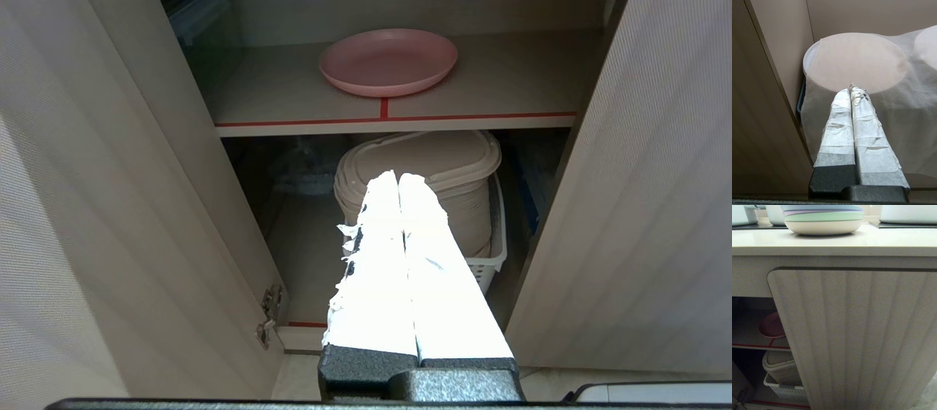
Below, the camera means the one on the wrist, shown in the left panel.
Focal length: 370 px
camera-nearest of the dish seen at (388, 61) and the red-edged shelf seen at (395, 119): red-edged shelf
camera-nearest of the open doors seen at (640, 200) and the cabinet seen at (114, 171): cabinet
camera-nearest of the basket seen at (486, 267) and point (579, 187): point (579, 187)
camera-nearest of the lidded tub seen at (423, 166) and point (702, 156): point (702, 156)
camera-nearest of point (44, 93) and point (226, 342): point (44, 93)
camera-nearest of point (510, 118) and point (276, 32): point (510, 118)
